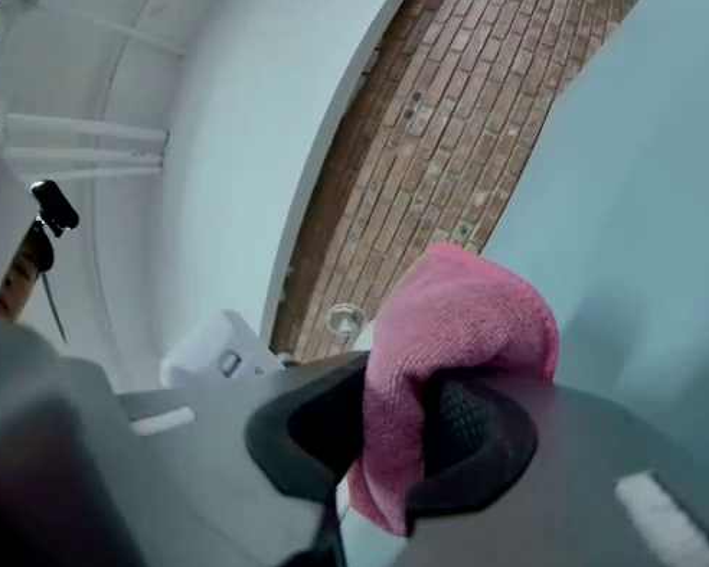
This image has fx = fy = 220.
Who is nearer to the camera, pixel (x=483, y=217) or pixel (x=343, y=256)?
A) pixel (x=483, y=217)
B) pixel (x=343, y=256)
=> A) pixel (x=483, y=217)
Can you tell how far pixel (x=313, y=81) is from the camera?
A) 146 centimeters
B) 92 centimeters
C) 58 centimeters
D) 231 centimeters
=> C) 58 centimeters
Which is further into the scene, pixel (x=461, y=344) or pixel (x=538, y=211)?
A) pixel (x=461, y=344)
B) pixel (x=538, y=211)
=> B) pixel (x=538, y=211)
Compute the norm of the vector from pixel (x=461, y=344) to pixel (x=198, y=201).
A) 94 centimeters
B) 206 centimeters
C) 139 centimeters
=> C) 139 centimeters
Looking at this photo, is pixel (x=198, y=201) or pixel (x=407, y=81) farther from where the picture was taken?
A) pixel (x=198, y=201)
B) pixel (x=407, y=81)
=> A) pixel (x=198, y=201)
